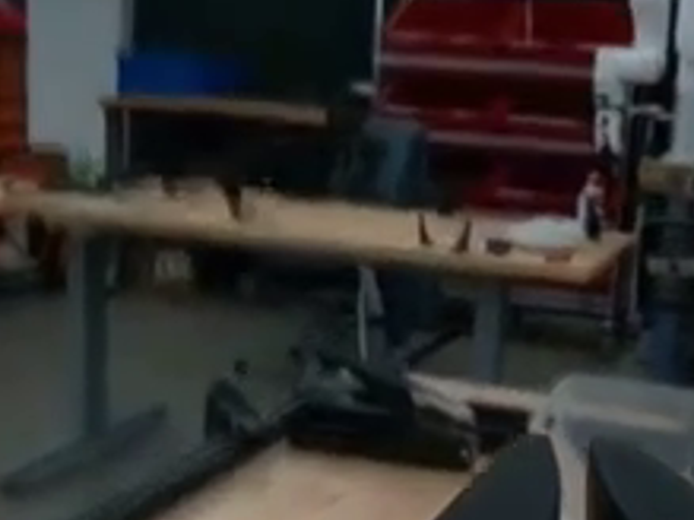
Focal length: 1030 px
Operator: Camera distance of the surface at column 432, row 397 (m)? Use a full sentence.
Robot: In camera coordinates, the surface at column 432, row 397 has a depth of 0.782 m.
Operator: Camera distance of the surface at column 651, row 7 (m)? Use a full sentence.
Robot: In camera coordinates, the surface at column 651, row 7 has a depth of 2.344 m.
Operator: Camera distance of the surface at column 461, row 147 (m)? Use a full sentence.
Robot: In camera coordinates, the surface at column 461, row 147 has a depth of 3.913 m.
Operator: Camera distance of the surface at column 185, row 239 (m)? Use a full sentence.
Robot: In camera coordinates, the surface at column 185, row 239 has a depth of 2.516 m.
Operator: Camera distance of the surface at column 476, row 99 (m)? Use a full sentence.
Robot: In camera coordinates, the surface at column 476, row 99 has a depth of 4.260 m.
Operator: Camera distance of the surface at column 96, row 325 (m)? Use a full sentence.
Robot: In camera coordinates, the surface at column 96, row 325 has a depth of 3.140 m.
